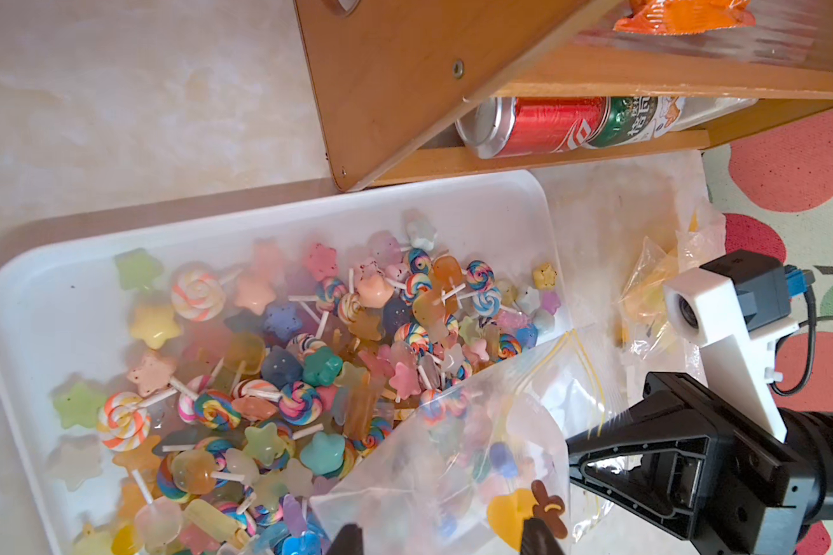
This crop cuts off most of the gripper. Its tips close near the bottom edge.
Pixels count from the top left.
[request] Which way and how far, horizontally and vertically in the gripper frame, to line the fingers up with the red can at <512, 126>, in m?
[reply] right 0.053 m, up 0.056 m
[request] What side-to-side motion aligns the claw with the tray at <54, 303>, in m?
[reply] left 0.194 m
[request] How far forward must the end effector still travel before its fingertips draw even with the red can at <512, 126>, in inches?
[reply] 9.6 in
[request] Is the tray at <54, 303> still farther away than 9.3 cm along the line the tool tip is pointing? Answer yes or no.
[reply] yes
